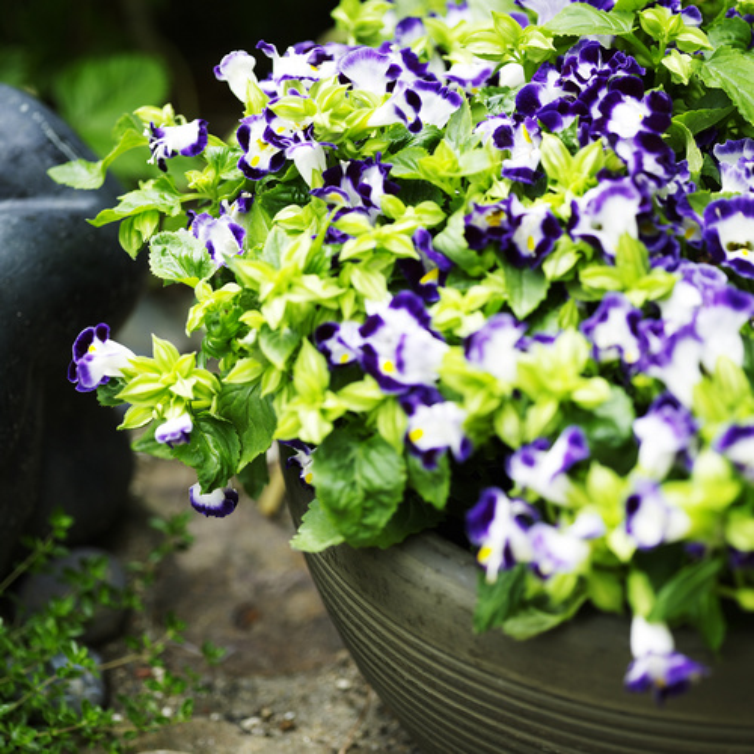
closer one? the gray stone at pixel column 80, row 683 / the green leaf at pixel column 359, row 483
green leaf
closer one? the purple and white flower at pixel column 401, row 344 / the small pebble at pixel column 61, row 588
purple and white flower
closer one? point column 225, row 159 / point column 365, row 465
point column 365, row 465
Judge whether point column 429, row 287 lies more than 65 cm away from the camera. (yes/no)
no
Is point column 643, row 314 less than 66 cm from the camera? (yes/no)
yes
Checking: how far is the gray stone at pixel column 80, row 683 from the green leaf at pixel column 359, row 483? Use cm. Leave out the unit.
25.1
